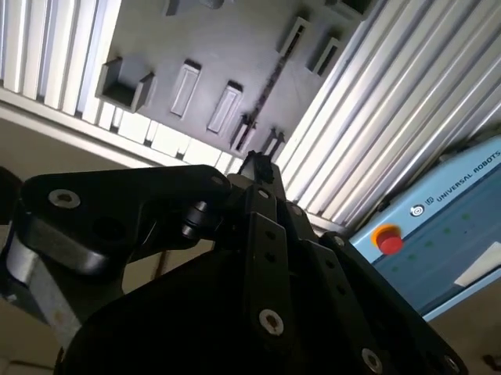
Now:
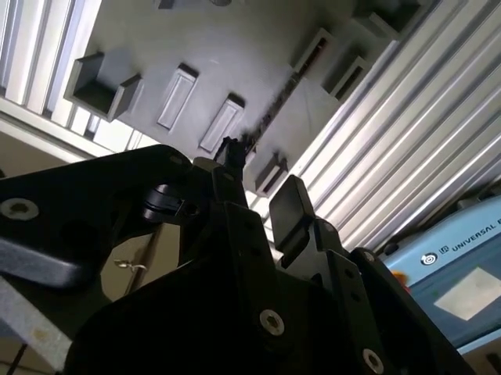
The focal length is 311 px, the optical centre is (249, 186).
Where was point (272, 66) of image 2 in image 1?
[262, 54]
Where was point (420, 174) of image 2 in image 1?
[402, 136]
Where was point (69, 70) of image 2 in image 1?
[96, 73]
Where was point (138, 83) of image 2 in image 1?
[152, 80]
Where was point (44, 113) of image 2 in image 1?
[75, 114]
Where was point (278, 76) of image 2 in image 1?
[268, 61]
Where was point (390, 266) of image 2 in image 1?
[382, 222]
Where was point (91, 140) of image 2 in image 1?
[116, 133]
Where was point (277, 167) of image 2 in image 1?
[275, 139]
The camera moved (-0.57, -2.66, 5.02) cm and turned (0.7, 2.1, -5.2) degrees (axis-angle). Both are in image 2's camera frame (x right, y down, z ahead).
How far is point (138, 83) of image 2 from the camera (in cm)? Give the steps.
Match in image 1: (152, 80)
Lens distortion: small
Corrected for the turn = (152, 80) rotated by (-0.7, -2.1, 5.2) degrees = (150, 74)
Disparity in x = 150 - 138 = 12 px
Pixels from centre = 150 - 249 = -99 px
Depth = (focal length * move right - pixels from centre * move ahead) / disparity = (311 * (-0.57) - (-99) * 5.02) / 12 = (-177.27 - (-496.98)) / 12 = 319.71 / 12 = 26.6 cm
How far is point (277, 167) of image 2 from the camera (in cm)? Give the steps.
Match in image 1: (275, 139)
Lens distortion: small
Corrected for the turn = (275, 139) rotated by (-0.7, -2.1, 5.2) degrees = (267, 145)
Disparity in y = 145 - 167 = -22 px
Pixels from centre = 145 - 186 = -41 px
Depth = (focal length * move down - pixels from centre * move ahead) / disparity = (311 * (-2.66) - (-41) * 5.02) / (-22) = (-827.26 - (-205.82)) / (-22) = -621.44 / (-22) = 28.2 cm
